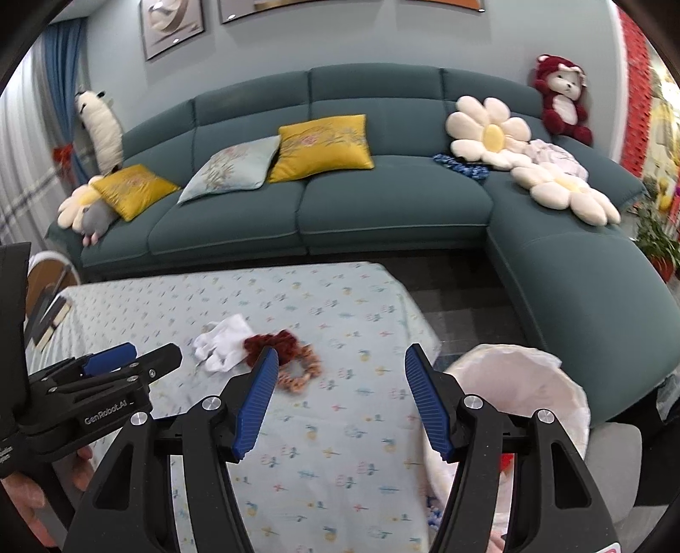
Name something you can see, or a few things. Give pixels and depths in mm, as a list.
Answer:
- pink plastic-lined bin (519, 383): 338 mm

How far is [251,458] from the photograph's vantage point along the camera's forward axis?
0.881 feet

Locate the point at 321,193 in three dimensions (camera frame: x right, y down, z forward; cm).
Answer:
(-7.0, -32.8, 89.1)

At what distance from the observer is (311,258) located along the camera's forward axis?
3.417 feet

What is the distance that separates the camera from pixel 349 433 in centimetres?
29.1

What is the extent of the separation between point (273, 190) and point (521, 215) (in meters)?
0.893

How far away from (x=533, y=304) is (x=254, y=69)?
5.643 feet

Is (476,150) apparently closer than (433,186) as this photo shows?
No

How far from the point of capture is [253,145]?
104.1cm

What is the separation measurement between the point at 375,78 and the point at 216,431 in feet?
4.945

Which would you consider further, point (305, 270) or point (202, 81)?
point (202, 81)

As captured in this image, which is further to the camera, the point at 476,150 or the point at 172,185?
the point at 172,185

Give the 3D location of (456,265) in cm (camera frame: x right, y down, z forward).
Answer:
(52.9, -9.8, 113.9)

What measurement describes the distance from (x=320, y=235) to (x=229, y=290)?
0.455 metres

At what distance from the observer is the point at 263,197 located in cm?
91.3

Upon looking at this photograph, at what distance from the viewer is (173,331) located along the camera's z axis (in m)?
0.435

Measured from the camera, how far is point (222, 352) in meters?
0.375

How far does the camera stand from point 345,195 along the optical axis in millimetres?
861
